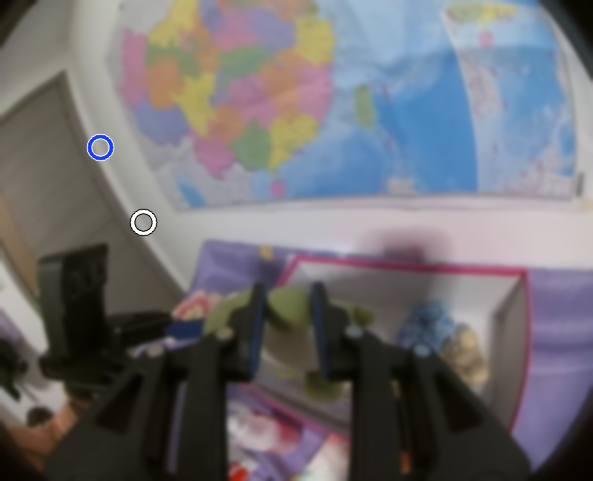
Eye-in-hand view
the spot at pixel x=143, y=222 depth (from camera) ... 121.4 centimetres
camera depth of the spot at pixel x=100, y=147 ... 96.9 centimetres
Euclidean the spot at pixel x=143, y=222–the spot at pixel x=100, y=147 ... 56.6 centimetres
